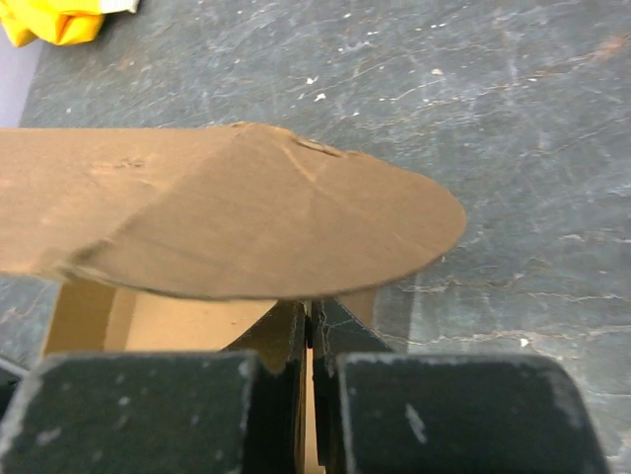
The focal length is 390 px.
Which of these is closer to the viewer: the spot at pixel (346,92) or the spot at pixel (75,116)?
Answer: spot at pixel (346,92)
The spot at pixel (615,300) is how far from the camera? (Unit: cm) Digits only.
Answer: 24.1
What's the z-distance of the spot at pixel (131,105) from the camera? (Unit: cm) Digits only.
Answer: 52.0
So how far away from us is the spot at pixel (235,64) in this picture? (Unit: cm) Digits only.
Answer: 44.4
